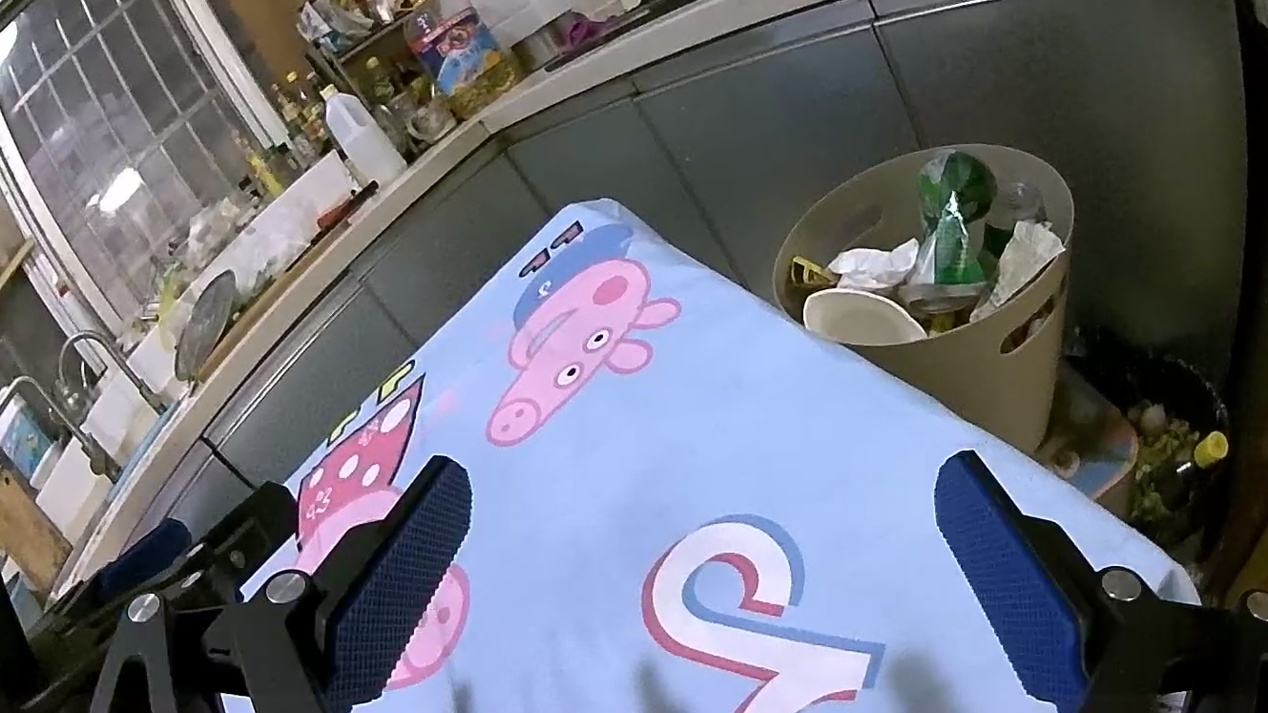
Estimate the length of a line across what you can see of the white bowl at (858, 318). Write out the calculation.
True size: about 7.1 cm
Opposite edges: (803, 313), (917, 323)
Size in the image = sqrt((917 - 803)^2 + (323 - 313)^2) = 114 px
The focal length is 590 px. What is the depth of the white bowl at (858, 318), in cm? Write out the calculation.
Distance = focal length * true size / size in the image = 590 * 7.1 / 114 = 36.7 cm
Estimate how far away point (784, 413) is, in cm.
27.7
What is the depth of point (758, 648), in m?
0.20
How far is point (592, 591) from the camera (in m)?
0.26
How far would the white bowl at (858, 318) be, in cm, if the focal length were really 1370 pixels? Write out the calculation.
Distance = focal length * true size / size in the image = 1370 * 7.1 / 114 = 85.3 cm
